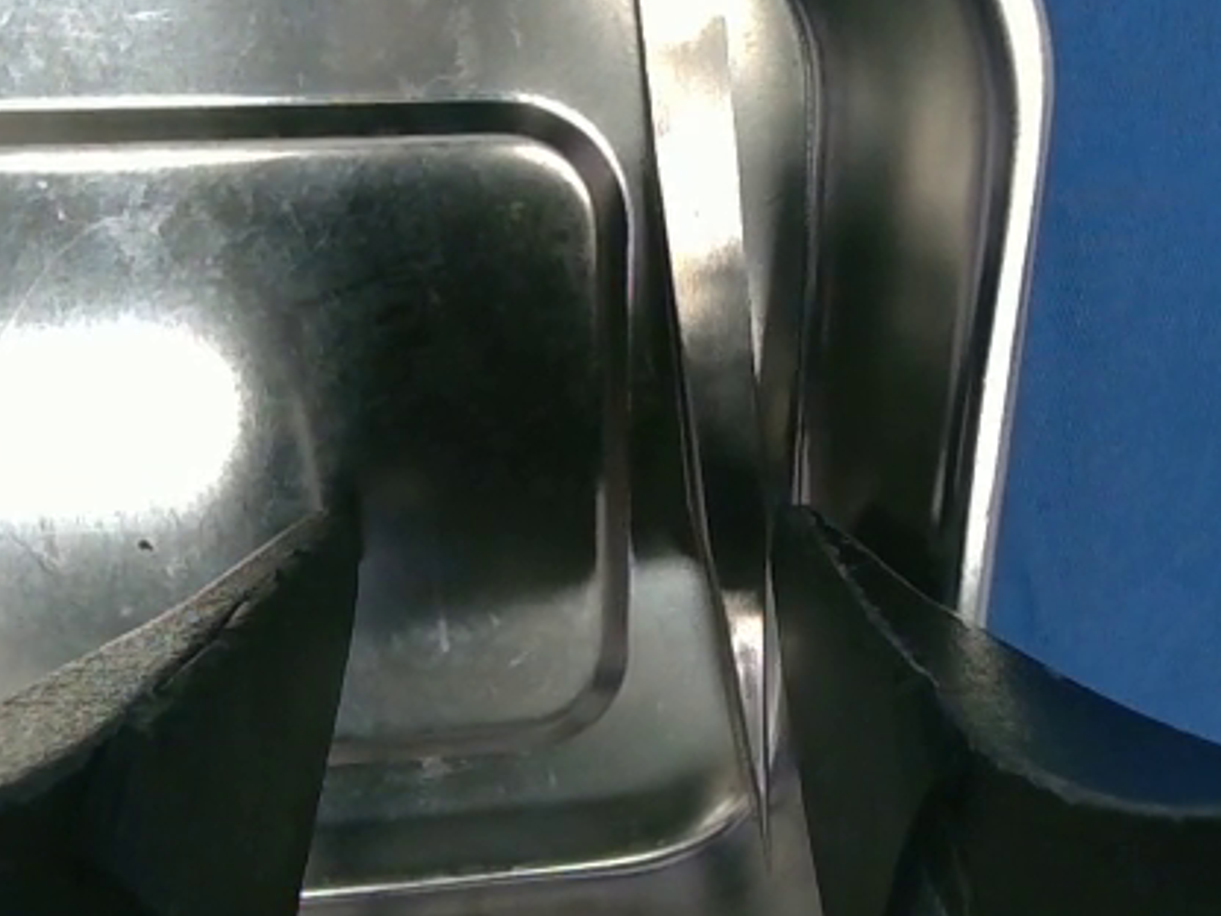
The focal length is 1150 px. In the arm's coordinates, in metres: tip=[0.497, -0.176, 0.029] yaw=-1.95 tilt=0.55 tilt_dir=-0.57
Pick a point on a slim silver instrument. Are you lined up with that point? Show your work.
Slim silver instrument: at (700, 292)
Spot straight below the gripper: (565, 513)
Gap right in the image ≈ 0.016 m
Gap up in the image ≈ 0.031 m
Image right, in the arm's axes = (cos(yaw), sin(yaw)) = (cos(-1.95), sin(-1.95)) = (-0.370, -0.929)
Image up, in the arm's axes = (-sin(yaw), cos(yaw)) = (0.929, -0.370)
Move = gap right × image right + gap up × image up = 0.016 × (-0.370, -0.929) + 0.031 × (0.929, -0.370) = (0.023, -0.026) m
Target = tip + move = (0.497, -0.176) + (0.023, -0.026) = (0.520, -0.202) m
Length of the move = √(0.023² + (-0.026)²) = 0.035 m
Lined up (within 0.02 m)? 0.035 ≥ 0.02, so no
